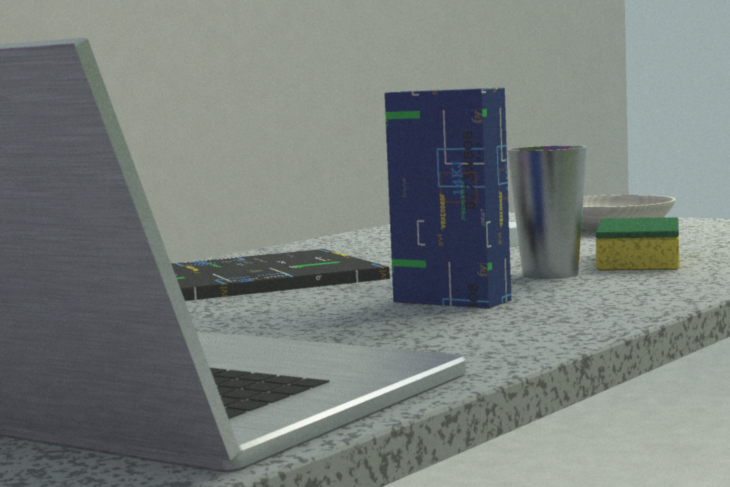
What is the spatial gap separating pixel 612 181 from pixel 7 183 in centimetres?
607.6

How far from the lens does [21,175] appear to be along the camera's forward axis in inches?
23.47

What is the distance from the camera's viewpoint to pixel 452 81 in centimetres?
568.6

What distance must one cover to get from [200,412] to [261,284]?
1.821 ft

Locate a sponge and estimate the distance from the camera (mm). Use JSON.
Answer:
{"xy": [637, 244], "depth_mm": 1201}

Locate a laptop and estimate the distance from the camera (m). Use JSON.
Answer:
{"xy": [126, 310], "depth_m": 0.608}

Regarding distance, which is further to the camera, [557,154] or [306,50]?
[306,50]

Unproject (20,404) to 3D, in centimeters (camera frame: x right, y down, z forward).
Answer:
(-18.0, 8.4, 69.4)

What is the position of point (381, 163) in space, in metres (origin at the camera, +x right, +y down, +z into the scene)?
(0.067, -0.327, 5.425)

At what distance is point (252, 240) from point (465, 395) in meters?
4.249

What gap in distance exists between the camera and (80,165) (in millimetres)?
572

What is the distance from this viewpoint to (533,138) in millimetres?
6082

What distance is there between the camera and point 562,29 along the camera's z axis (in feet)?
20.277

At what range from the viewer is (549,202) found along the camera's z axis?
3.818 ft

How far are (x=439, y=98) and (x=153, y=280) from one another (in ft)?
1.635

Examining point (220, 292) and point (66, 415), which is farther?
point (220, 292)

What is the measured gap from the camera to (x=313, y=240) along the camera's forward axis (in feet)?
5.059

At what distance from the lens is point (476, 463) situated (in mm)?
3154

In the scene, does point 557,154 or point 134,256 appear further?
point 557,154
